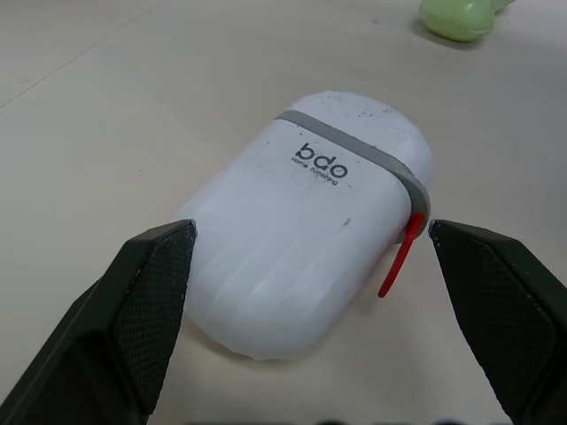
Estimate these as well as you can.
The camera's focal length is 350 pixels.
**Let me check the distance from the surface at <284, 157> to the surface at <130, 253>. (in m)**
0.065

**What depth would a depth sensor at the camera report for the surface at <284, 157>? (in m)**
0.120

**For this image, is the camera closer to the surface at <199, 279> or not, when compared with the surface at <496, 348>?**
no

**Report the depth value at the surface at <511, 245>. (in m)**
0.074

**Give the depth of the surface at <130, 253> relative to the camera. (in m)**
0.072

